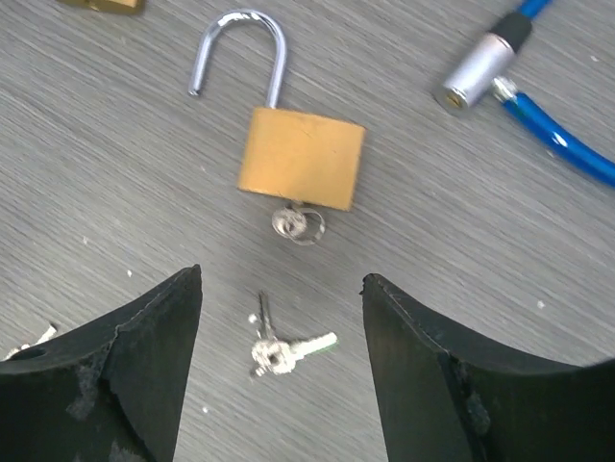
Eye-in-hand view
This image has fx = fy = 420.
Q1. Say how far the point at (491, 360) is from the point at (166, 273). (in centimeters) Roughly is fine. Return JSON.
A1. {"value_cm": 21}

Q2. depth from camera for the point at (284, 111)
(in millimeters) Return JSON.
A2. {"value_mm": 239}

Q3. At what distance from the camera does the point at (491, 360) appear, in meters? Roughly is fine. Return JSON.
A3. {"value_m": 0.07}

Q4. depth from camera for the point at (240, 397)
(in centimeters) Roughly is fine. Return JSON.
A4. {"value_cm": 25}

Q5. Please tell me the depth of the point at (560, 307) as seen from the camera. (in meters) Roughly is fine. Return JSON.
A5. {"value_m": 0.26}

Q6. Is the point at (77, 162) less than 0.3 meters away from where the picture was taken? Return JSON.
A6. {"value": true}

